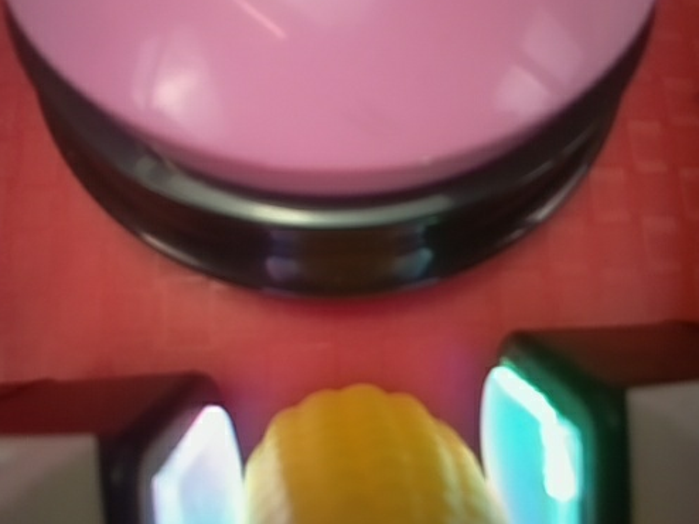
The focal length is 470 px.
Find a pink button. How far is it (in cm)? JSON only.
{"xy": [324, 43], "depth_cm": 4.2}
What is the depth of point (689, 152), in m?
0.076
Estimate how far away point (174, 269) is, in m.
0.069
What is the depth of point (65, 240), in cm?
7.0
